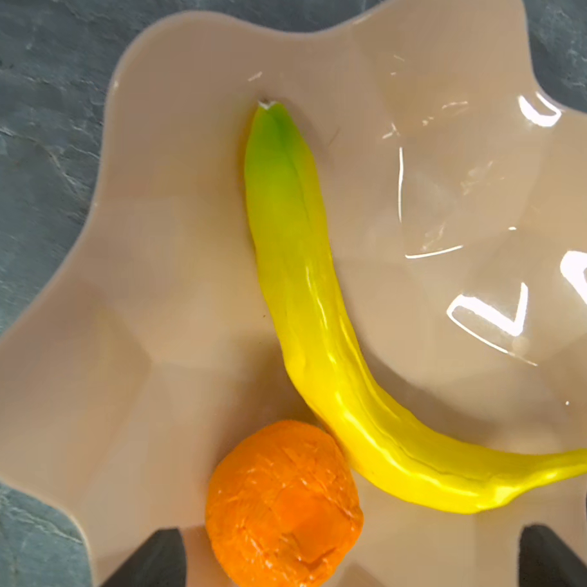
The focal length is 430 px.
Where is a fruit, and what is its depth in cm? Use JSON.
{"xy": [285, 519], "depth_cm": 15.1}
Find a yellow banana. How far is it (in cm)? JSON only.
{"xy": [452, 476], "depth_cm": 18.0}
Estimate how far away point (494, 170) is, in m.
0.183
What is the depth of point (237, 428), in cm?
18.5
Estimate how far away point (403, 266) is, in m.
0.205
